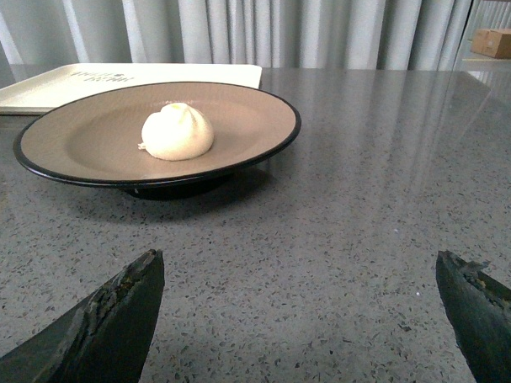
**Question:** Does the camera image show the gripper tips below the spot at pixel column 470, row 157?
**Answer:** Yes.

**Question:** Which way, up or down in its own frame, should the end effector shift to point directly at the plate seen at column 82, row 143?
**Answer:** Move the gripper down.

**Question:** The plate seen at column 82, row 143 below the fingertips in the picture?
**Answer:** No.

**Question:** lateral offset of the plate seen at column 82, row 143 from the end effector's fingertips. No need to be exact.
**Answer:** 0.16m left, approximately.

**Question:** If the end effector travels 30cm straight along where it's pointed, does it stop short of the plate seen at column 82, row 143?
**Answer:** no

